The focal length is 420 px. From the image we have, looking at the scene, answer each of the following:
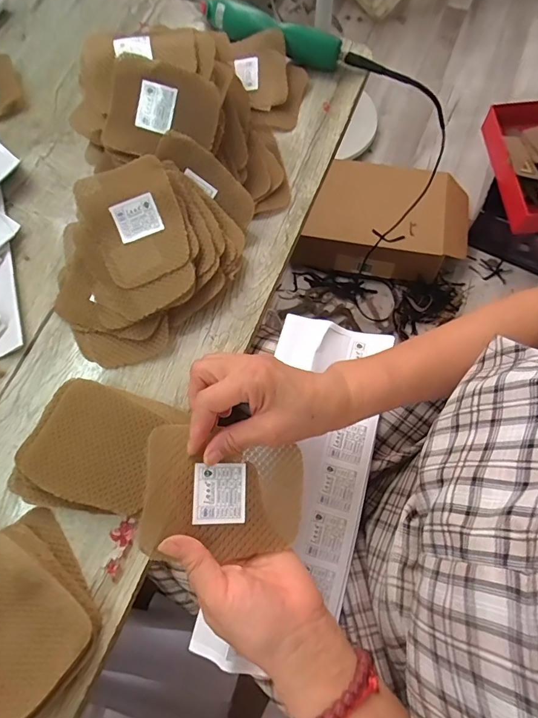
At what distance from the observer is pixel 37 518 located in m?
0.394

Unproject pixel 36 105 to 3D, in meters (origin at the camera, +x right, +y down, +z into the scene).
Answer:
(-0.318, -0.347, 0.586)

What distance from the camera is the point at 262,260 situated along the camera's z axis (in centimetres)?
47.8

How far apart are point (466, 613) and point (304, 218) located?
0.421m

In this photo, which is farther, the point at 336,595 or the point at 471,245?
the point at 471,245

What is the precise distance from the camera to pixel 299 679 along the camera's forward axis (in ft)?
0.877

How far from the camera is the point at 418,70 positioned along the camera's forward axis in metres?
1.335

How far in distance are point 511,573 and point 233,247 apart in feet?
1.239

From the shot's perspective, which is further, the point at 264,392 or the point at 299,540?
the point at 299,540

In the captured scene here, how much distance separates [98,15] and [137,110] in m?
0.338

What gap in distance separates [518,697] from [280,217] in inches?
18.01

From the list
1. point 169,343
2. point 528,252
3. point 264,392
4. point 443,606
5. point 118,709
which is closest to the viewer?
point 443,606

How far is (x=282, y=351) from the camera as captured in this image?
451mm

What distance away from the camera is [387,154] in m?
1.192

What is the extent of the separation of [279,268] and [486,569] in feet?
1.165

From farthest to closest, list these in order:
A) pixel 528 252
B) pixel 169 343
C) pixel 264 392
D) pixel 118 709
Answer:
1. pixel 528 252
2. pixel 118 709
3. pixel 169 343
4. pixel 264 392

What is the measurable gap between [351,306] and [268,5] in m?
1.142

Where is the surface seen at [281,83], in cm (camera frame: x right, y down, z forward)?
(1.7, -36.2, 55.1)

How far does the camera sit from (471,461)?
0.248 m

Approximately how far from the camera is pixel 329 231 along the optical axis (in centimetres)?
124.4

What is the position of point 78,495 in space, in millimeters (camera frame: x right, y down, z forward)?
(-164, 118, 366)

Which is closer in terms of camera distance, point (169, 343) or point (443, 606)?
point (443, 606)

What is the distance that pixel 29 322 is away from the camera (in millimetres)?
470
